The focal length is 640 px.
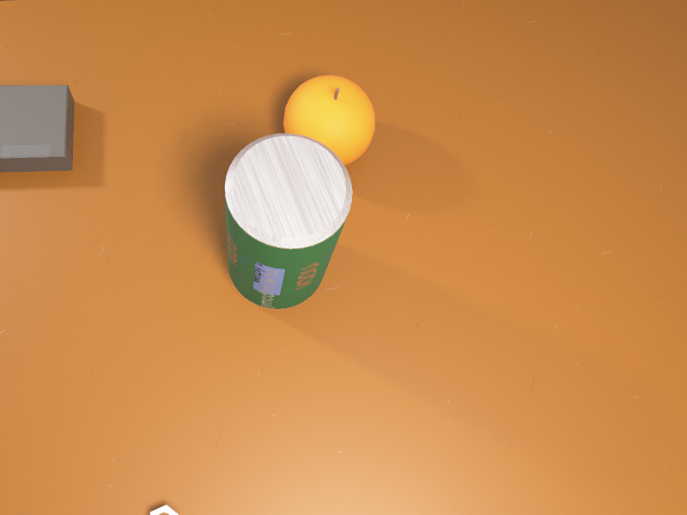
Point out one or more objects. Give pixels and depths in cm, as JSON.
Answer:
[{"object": "can", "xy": [283, 217], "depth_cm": 32.3}]

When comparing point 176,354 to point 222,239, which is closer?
point 176,354

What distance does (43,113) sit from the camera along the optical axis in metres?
0.432

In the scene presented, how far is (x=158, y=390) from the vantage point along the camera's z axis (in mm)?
402

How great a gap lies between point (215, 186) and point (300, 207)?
149mm

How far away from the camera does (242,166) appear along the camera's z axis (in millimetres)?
329

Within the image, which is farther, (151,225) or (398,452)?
(151,225)

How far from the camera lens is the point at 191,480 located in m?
0.388

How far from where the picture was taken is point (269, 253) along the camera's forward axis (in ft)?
1.091

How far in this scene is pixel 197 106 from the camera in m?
0.476

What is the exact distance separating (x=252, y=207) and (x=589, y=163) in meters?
0.311

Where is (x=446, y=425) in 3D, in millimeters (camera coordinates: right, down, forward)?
(67, 110, 423)

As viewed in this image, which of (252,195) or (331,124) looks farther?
(331,124)

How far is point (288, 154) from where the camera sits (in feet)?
1.102

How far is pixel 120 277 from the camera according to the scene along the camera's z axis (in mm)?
423

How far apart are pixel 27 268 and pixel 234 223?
0.573 ft

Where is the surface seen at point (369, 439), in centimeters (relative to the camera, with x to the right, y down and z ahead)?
(1.7, 11.6, 41.2)

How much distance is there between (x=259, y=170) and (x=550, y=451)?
26.9 centimetres
